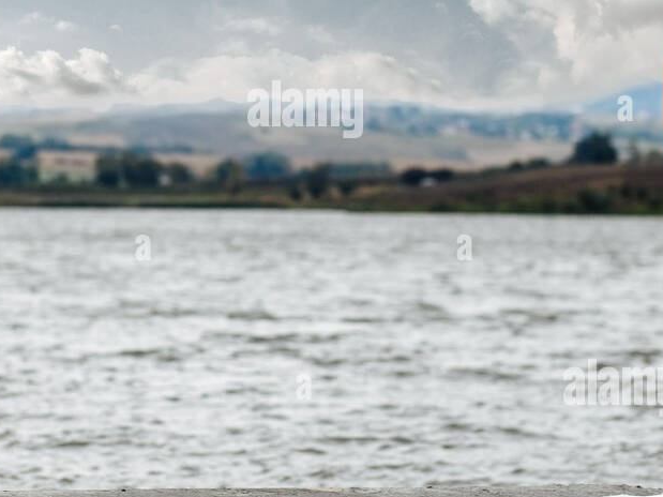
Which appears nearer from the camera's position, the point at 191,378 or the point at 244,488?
the point at 244,488

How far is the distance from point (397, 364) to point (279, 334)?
6884 millimetres

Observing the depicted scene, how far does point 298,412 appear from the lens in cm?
2139

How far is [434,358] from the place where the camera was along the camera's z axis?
30899 mm

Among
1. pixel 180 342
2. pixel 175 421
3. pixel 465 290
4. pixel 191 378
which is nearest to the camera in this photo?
pixel 175 421

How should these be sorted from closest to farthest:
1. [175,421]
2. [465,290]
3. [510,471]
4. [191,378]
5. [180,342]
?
[510,471] → [175,421] → [191,378] → [180,342] → [465,290]

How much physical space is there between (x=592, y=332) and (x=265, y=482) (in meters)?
24.8

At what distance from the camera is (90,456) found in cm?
1748

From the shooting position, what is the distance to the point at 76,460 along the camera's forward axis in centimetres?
1720

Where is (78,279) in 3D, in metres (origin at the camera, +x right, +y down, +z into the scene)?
(-11.65, 1.40, 63.11)

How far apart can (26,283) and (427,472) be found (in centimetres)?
4491

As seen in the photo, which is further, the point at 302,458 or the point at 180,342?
the point at 180,342

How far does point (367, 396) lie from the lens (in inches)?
949

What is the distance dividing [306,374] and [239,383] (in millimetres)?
2070

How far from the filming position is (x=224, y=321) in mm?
39951

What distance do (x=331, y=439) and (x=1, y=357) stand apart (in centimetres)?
1329

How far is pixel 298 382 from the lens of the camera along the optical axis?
82.8ft

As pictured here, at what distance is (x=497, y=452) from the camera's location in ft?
60.6

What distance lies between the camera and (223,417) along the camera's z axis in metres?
20.9

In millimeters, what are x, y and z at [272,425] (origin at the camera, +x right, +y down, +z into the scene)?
(-860, 2572, 20118)

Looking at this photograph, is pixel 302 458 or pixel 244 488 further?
pixel 302 458

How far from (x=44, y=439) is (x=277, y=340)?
1565 centimetres

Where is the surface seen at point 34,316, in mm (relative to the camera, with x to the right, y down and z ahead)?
(-9078, 2076, 41932)
